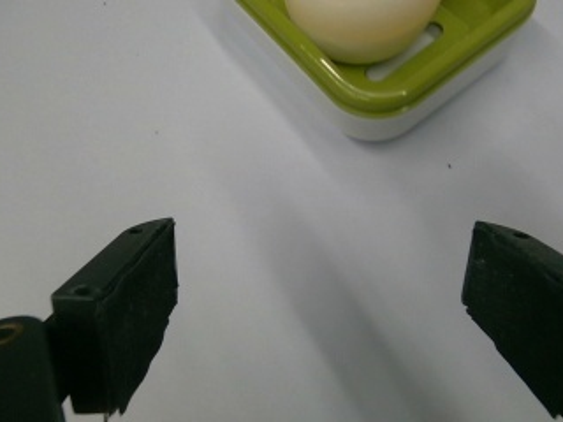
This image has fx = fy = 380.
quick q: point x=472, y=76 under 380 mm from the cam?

yes

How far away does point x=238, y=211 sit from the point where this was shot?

172 mm

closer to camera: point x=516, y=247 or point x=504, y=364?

point x=516, y=247

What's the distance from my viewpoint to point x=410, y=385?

140 mm

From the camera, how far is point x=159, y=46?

207 mm

